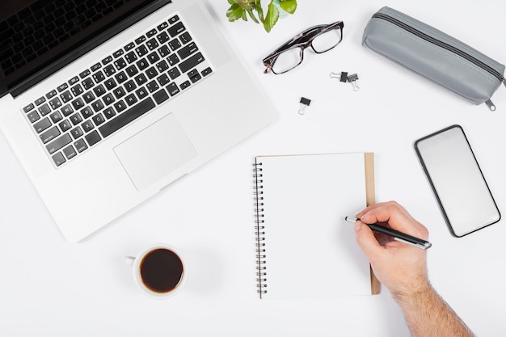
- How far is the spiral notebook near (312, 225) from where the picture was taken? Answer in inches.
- about 41.9 in
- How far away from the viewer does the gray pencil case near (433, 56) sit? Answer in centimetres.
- about 104.0 cm
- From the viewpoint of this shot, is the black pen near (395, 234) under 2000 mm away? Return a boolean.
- true
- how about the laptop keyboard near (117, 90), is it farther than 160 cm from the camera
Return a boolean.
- false
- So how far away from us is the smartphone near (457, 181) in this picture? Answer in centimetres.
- about 106.5 cm
